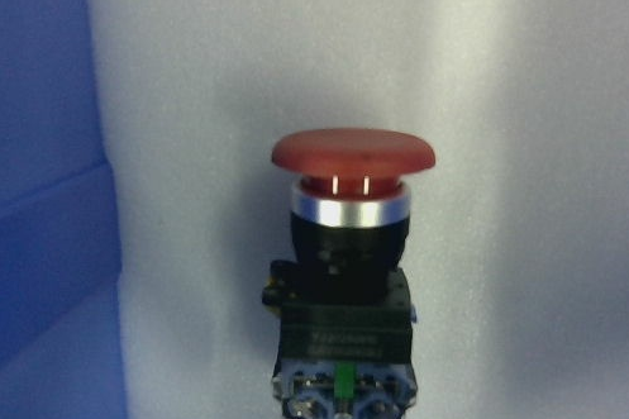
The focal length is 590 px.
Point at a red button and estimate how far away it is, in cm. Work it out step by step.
Pixel: (343, 162)
Opposite edges: (274, 163), (434, 163)
Span in pixels = 434 - 274 = 160 px
Actual span ≈ 3.8 cm
Distance = focal length × actual span / span in pixels = 590 × 3.8 / 160 = 14.0 cm
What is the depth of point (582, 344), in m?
0.177
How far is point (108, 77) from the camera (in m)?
0.162
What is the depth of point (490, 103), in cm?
15.9
